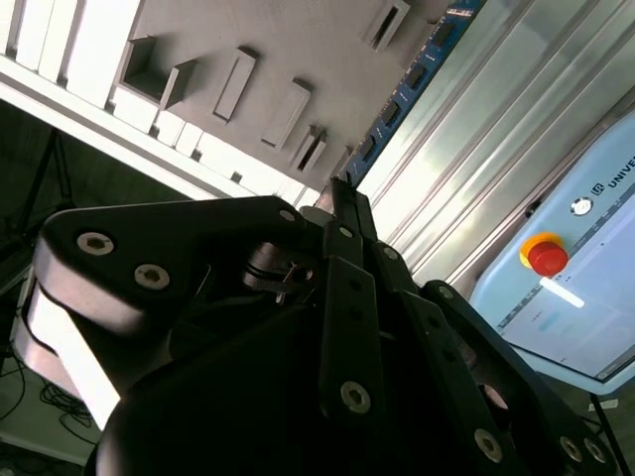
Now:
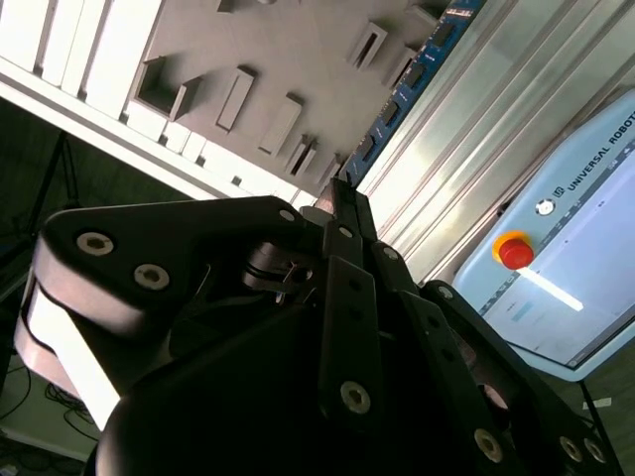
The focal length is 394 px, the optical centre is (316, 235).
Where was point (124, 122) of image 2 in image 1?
[110, 111]
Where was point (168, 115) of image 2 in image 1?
[158, 102]
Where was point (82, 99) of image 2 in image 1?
[63, 86]
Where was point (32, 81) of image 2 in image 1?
[5, 65]
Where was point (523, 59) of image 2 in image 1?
[560, 40]
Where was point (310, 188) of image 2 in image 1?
[317, 186]
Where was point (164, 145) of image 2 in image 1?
[155, 137]
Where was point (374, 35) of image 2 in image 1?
[394, 9]
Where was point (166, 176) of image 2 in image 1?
[158, 172]
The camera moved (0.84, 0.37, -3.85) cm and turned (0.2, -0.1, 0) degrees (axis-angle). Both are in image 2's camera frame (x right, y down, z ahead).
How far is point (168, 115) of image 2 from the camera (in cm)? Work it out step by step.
Same point in image 1: (158, 102)
Lens distortion: small
Corrected for the turn = (158, 102) rotated by (-0.2, 0.1, 0) degrees = (159, 104)
Parallax in y = 104 − 115 = -11 px
Pixels from centre = 104 − 235 = -131 px
Depth = (focal length × move down − pixels from centre × move ahead) / parallax = (394 × 0.37 − (-131) × (-3.85)) / (-11) = (145.78 − 504.35) / (-11) = -358.57 / (-11) = 32.6 cm
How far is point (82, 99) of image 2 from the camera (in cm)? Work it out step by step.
Same point in image 1: (63, 86)
Lens distortion: small
Corrected for the turn = (63, 86) rotated by (-0.2, 0.1, 0) degrees = (64, 88)
Parallax in x = 64 − 82 = -18 px
Pixels from centre = 64 − 316 = -252 px
Depth = (focal length × move right − pixels from centre × move ahead) / parallax = (394 × 0.84 − (-252) × (-3.85)) / (-18) = (330.96 − 970.2) / (-18) = -639.24 / (-18) = 35.5 cm
